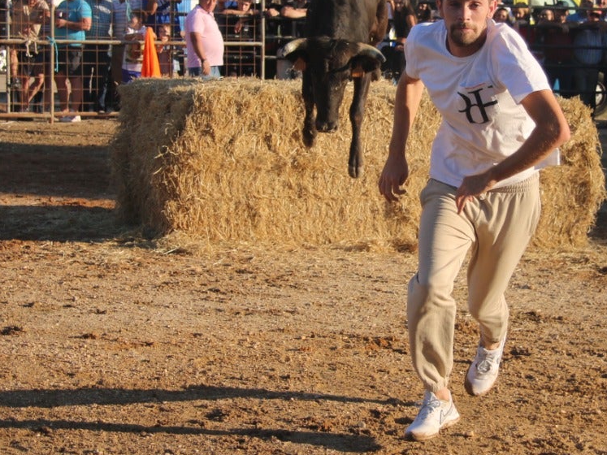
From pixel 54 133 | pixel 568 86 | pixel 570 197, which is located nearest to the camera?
pixel 570 197

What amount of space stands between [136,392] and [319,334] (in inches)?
56.9

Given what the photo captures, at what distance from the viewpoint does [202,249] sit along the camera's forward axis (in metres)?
9.07

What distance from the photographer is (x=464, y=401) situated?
553 centimetres

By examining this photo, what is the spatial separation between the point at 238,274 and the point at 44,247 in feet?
5.52

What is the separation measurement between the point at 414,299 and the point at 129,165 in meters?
5.76

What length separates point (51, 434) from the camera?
16.3ft

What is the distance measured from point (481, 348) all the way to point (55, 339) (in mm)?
2462

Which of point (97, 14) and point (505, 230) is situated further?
point (97, 14)

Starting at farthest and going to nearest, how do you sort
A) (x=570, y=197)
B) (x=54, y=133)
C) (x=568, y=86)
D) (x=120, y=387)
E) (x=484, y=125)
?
1. (x=568, y=86)
2. (x=54, y=133)
3. (x=570, y=197)
4. (x=120, y=387)
5. (x=484, y=125)

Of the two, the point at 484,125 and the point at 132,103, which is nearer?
the point at 484,125

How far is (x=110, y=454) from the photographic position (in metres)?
4.74

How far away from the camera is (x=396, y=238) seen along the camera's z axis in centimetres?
974

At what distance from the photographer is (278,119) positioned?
938cm

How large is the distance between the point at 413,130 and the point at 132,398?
4667mm

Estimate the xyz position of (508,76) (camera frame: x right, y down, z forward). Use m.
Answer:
(0.80, -0.59, 4.59)

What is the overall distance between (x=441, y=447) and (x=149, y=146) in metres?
5.24

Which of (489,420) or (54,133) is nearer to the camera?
(489,420)

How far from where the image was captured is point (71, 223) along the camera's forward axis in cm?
1021

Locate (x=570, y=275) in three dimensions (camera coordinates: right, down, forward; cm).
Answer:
(195, 35, 855)

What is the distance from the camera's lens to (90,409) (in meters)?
5.33

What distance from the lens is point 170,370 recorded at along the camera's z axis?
19.5 feet

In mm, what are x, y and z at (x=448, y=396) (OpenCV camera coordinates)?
(617, 717, 5012)
